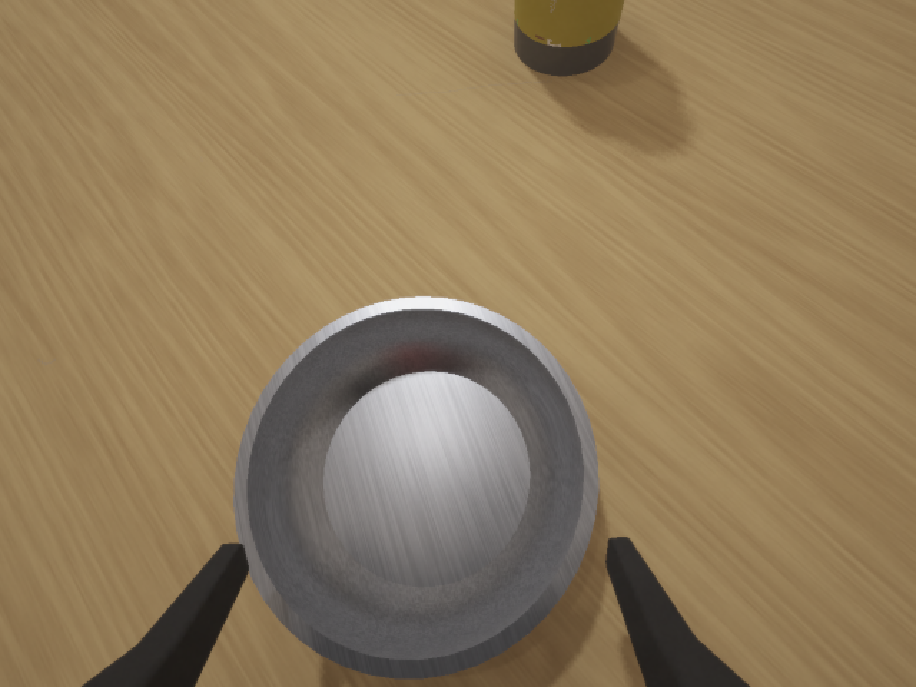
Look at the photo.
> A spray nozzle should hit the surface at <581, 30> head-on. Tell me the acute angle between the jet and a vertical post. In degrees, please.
about 90 deg
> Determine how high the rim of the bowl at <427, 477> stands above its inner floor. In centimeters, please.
about 2.6 cm
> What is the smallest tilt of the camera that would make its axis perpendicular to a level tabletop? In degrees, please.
about 21 deg
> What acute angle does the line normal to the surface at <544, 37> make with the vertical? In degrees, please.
about 89 deg
